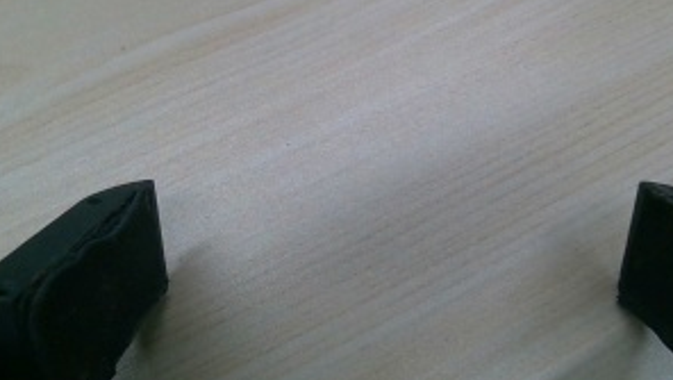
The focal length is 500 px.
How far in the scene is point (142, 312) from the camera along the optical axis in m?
0.083

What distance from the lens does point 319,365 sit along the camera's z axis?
0.320 feet

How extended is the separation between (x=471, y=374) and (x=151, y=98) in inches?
3.81

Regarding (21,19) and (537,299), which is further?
(21,19)

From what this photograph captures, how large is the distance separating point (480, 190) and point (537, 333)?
0.106 ft

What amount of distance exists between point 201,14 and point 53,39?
39 millimetres

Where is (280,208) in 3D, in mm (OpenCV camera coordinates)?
(-12, 4, 111)

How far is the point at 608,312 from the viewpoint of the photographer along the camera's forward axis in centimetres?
10.0

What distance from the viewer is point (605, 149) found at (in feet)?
0.375

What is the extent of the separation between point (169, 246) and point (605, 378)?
93 millimetres

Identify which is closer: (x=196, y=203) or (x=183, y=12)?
(x=196, y=203)

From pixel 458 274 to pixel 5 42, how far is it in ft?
0.426

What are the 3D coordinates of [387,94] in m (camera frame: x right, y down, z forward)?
(0.013, -0.024, 0.122)

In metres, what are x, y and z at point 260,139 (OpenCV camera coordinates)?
(-0.018, -0.012, 0.117)

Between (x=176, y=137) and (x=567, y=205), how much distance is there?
9.2 centimetres

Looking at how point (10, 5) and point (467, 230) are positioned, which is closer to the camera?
point (467, 230)

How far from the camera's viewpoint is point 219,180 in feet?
0.373

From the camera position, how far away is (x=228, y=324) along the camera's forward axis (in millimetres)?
101

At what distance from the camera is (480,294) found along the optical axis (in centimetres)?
10.2

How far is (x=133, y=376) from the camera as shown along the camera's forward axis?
0.098m

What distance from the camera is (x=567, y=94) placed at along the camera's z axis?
0.120m
